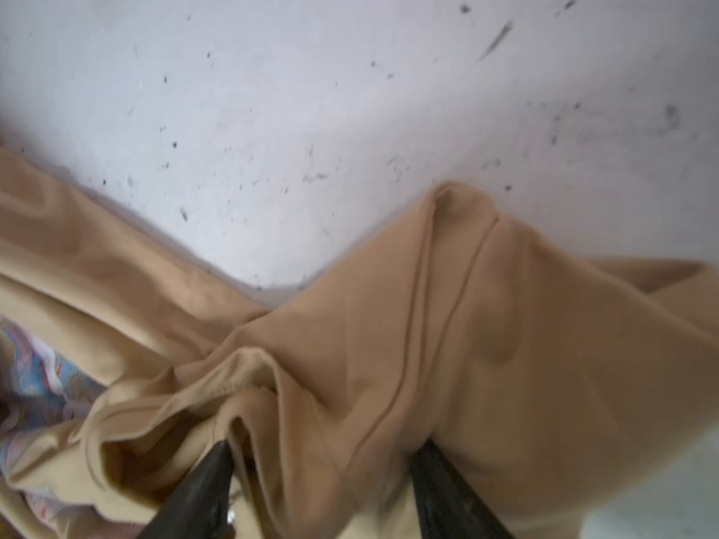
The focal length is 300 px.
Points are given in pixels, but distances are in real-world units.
How far are point (529, 120) and point (135, 433) from each other? Use a full sentence. Answer: Going straight from point (529, 120) to point (135, 433) covers 6.6 inches.
depth from camera for point (579, 444)
Use a full sentence. Answer: In this image, the depth of point (579, 444) is roughly 3.4 inches.
Quick one: depth of point (26, 173)? Use a full sentence. Answer: In this image, the depth of point (26, 173) is roughly 5.8 inches.
Which sits closer to the camera, point (11, 346) or point (406, 98), in this frame? Use a full sentence. Answer: In this photo, of point (11, 346) and point (406, 98), the one closer to the camera is point (406, 98).
